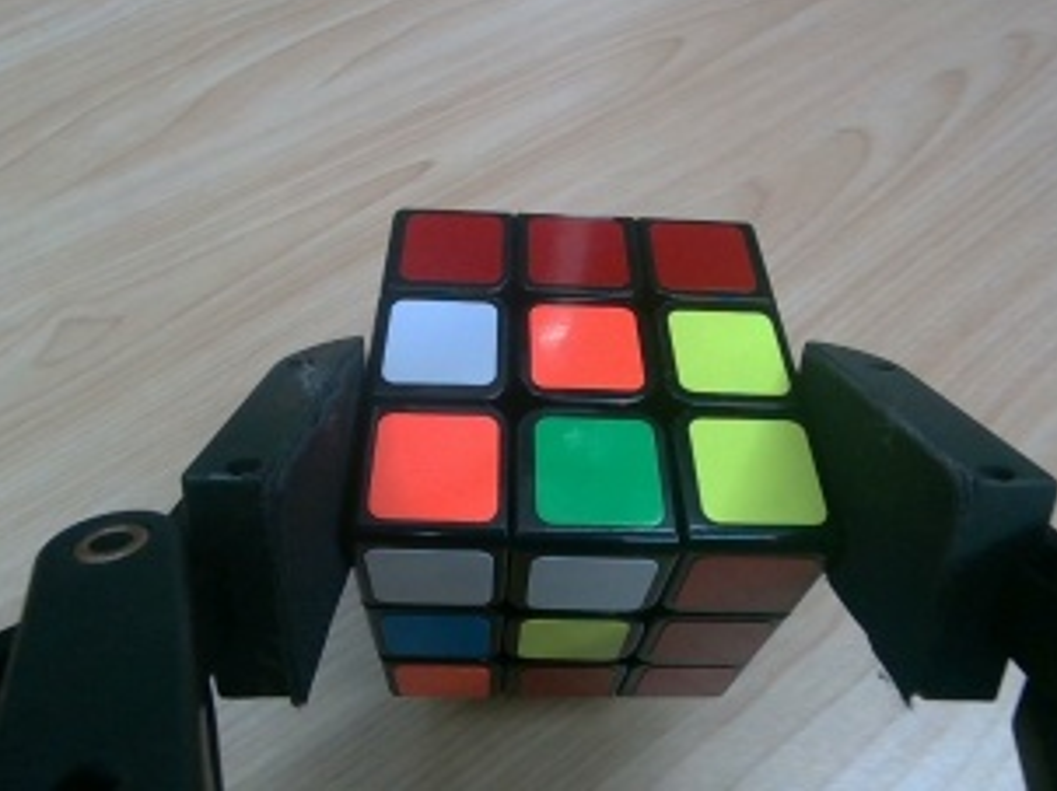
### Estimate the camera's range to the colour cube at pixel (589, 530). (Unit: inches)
Maybe 3.3 inches.

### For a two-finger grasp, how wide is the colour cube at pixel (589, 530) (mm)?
About 54 millimeters across.

